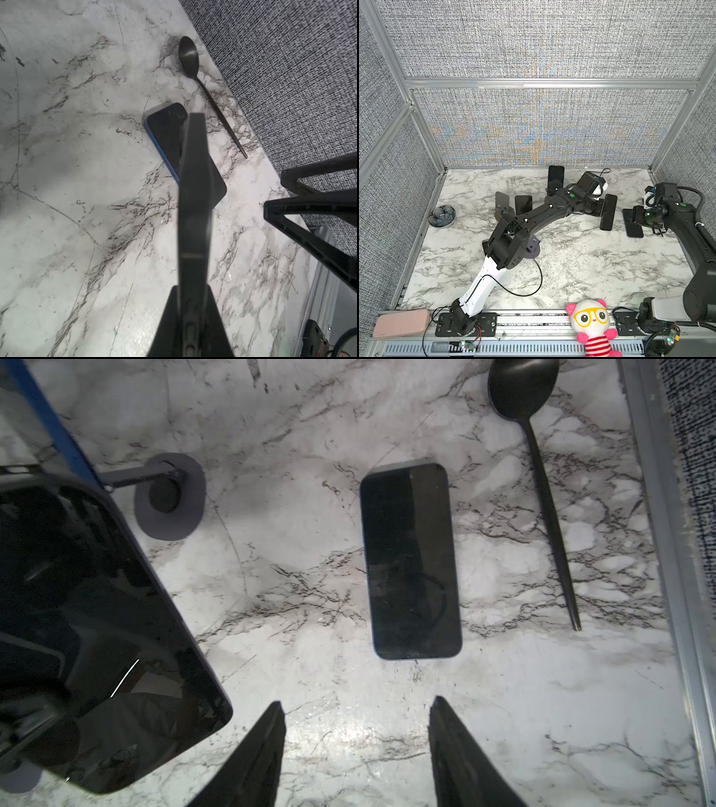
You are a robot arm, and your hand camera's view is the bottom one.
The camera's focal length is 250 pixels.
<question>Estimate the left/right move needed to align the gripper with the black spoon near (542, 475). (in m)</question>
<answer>Probably 0.150 meters right.</answer>
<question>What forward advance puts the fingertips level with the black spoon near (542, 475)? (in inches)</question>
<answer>Approx. 5.4 inches.</answer>
